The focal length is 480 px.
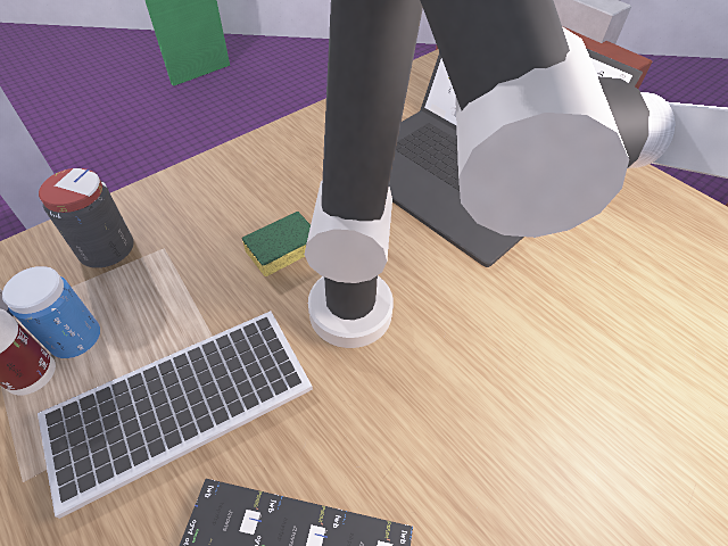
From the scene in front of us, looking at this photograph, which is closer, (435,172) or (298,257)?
(298,257)

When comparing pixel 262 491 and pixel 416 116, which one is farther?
pixel 416 116

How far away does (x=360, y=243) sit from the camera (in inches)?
19.77

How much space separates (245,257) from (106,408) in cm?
28.3

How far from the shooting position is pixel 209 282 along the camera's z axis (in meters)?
0.722

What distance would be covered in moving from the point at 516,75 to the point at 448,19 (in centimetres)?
5.1

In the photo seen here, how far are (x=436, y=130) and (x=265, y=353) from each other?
0.565 meters

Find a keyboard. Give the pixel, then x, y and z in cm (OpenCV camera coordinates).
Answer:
(166, 411), at (-23.6, 16.5, 57.9)

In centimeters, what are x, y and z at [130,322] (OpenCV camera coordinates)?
(-32.6, 6.9, 67.5)

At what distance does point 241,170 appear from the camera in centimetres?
88.2

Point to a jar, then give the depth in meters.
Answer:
[51, 312], 0.565 meters

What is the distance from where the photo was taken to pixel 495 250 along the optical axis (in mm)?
756

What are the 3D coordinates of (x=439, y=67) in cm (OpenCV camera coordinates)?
(14.5, -39.4, 93.1)

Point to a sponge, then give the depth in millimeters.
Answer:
(278,243), 728 millimeters

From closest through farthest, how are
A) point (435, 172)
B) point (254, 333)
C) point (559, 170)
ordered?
1. point (559, 170)
2. point (254, 333)
3. point (435, 172)

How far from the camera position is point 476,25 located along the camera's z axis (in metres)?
0.263

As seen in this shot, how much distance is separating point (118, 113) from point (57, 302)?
2355 millimetres

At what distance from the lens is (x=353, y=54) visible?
0.362 m

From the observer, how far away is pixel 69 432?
1.850ft

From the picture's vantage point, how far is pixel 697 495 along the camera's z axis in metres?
0.549
